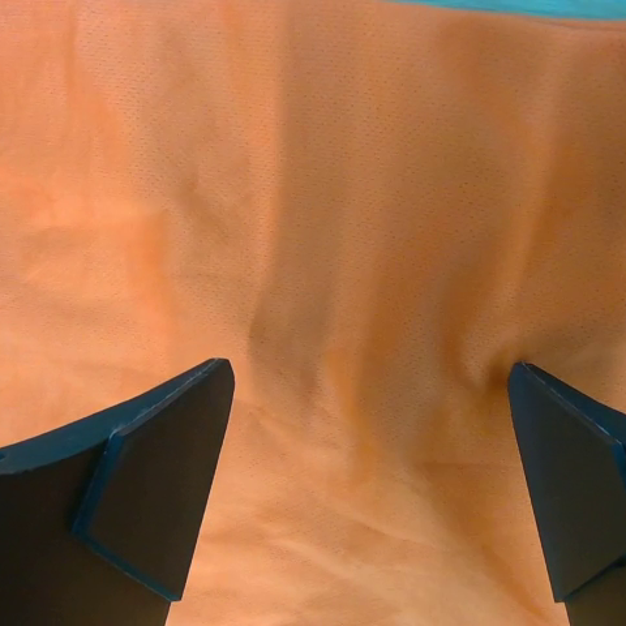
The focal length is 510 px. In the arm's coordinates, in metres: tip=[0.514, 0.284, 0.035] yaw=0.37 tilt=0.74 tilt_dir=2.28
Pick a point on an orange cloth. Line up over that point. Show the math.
Orange cloth: pixel (376, 202)
Spot straight below the gripper: (379, 361)
Error right in the image ≈ -0.001 m
Error up in the image ≈ 0.048 m
Image right, in the arm's axes = (cos(yaw), sin(yaw)) = (cos(0.37), sin(0.37)) = (0.932, 0.362)
Image up, in the arm's axes = (-sin(yaw), cos(yaw)) = (-0.362, 0.932)
Move = error right · image right + error up · image up = -0.001 · (0.932, 0.362) + 0.048 · (-0.362, 0.932) = (-0.018, 0.044) m
Goal = tip + move = (0.514, 0.284) + (-0.018, 0.044) = (0.496, 0.328) m
Length of the move = √((-0.018)² + 0.044²) = 0.048 m
Lined up before the move (within 0.02 m)? 0.048 ≥ 0.02, so no
